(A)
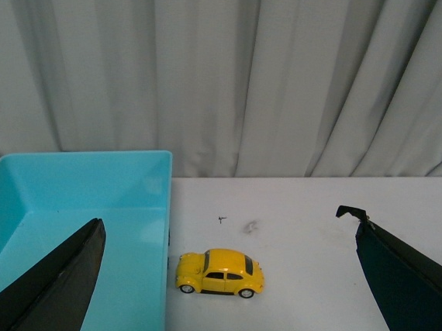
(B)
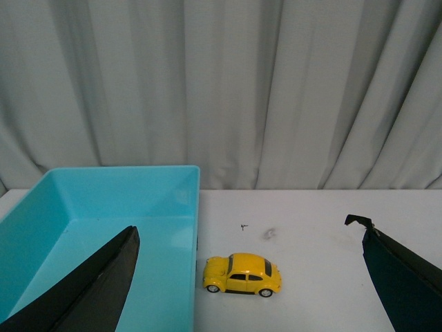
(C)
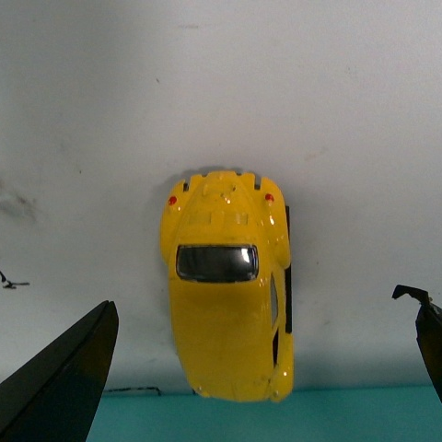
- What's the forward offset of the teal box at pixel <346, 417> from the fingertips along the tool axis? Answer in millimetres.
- 23 mm.
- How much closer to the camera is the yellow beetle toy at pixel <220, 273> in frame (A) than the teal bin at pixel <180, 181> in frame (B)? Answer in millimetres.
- 105 mm.
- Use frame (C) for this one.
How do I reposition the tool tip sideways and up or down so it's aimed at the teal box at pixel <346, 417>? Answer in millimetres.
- 46 mm to the right; 90 mm down.
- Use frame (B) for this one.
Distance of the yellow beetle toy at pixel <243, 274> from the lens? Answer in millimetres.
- 351 mm.
